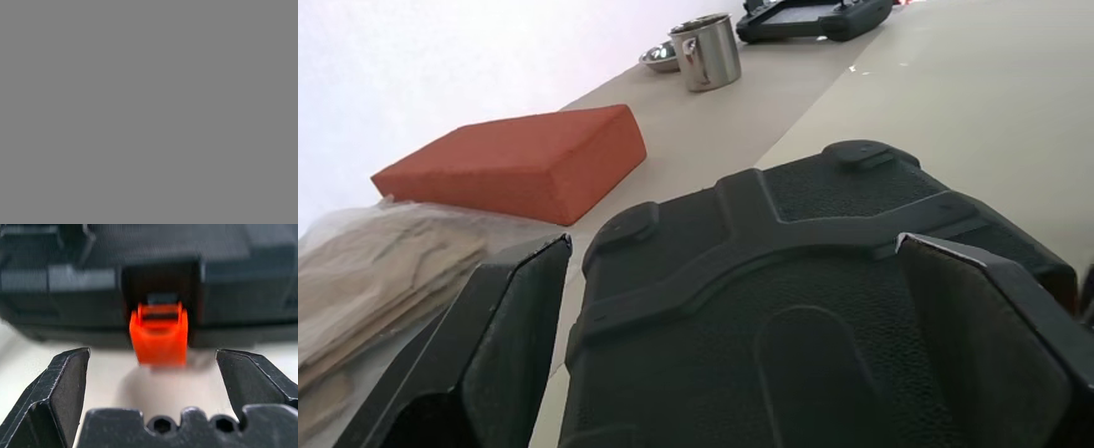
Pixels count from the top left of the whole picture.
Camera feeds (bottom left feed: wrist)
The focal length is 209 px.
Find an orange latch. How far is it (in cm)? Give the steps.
Position in the image: (158, 334)
Edges: (130, 334), (187, 334)
Apparent span = 187 - 130 = 57 px
Actual span: about 2.6 cm
Depth = focal length * actual span / apparent span = 209 * 2.6 / 57 = 9.5 cm
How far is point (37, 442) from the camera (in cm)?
5.9
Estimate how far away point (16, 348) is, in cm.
15.9
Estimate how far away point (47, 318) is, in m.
0.122
